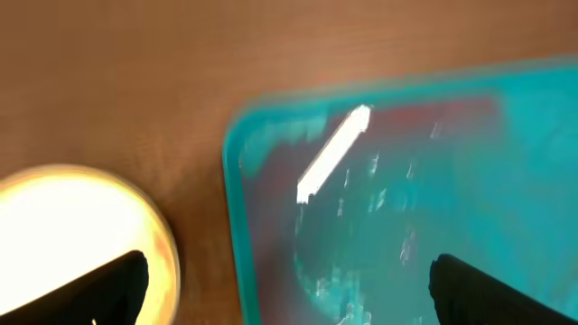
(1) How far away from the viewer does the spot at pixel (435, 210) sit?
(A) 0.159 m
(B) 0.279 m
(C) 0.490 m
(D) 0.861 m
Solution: (B) 0.279 m
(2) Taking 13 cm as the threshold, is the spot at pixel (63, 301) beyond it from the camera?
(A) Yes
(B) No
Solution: (B) No
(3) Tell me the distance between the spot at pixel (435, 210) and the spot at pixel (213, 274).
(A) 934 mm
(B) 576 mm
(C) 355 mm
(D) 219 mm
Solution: (D) 219 mm
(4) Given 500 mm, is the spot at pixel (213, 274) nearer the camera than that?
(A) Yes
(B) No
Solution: (A) Yes
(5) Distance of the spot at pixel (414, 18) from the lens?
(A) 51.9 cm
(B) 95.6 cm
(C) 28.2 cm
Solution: (C) 28.2 cm
